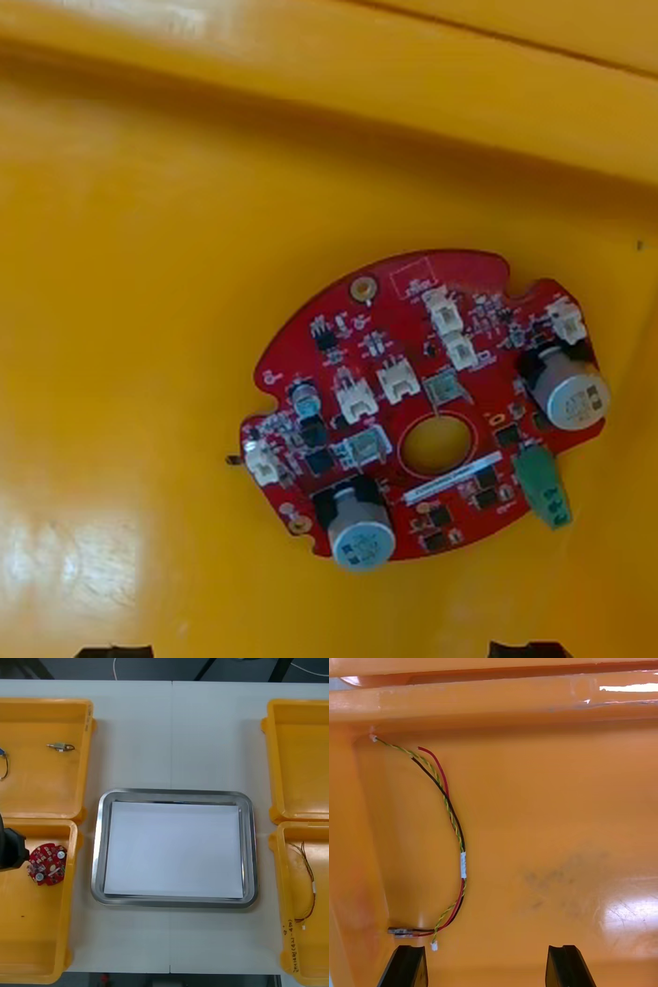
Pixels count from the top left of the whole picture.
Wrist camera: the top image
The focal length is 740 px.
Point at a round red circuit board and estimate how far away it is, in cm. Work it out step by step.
Position in the image: (431, 406)
Opposite edges: (240, 444), (597, 364)
Apparent size = sqrt((597 - 240)**2 + (444 - 364)**2) = 366 px
Physical size ~ 8.8 cm
Depth = focal length * physical size / apparent size = 740 * 8.8 / 366 = 17.8 cm
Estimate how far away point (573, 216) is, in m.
0.183
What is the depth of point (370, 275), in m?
0.169
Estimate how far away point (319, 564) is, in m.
0.210
